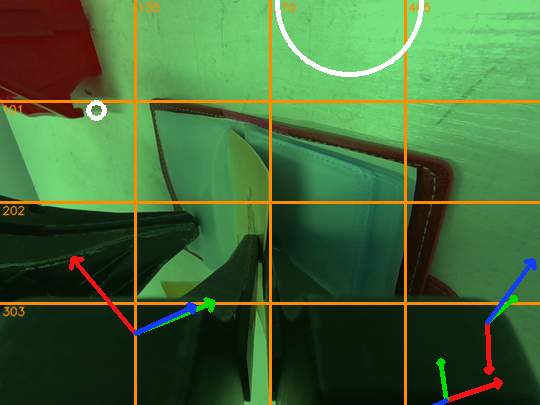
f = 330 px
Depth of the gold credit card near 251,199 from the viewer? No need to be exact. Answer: 0.15 metres
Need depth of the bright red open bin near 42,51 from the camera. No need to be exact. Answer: 0.20 metres
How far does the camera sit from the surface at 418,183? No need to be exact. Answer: 0.10 metres
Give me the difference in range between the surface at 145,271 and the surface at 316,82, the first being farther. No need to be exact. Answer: 0.08 metres
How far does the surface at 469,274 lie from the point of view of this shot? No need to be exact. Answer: 0.10 metres
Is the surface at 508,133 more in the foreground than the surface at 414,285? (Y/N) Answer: Y
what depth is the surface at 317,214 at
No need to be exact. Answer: 0.13 metres
